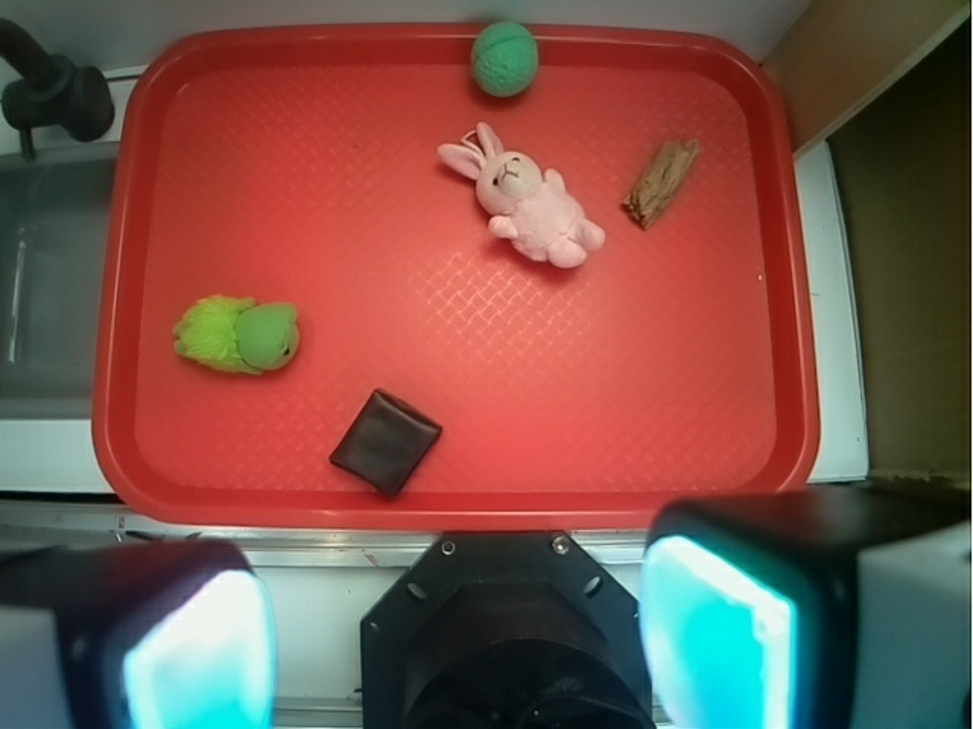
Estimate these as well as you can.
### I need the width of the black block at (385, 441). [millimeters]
41mm

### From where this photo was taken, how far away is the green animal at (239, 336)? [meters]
0.269m

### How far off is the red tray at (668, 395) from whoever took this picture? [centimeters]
29.7cm

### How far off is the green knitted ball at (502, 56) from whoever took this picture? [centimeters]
28.6cm

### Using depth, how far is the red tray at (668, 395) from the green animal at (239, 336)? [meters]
0.247m

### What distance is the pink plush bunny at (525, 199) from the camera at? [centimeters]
27.8cm

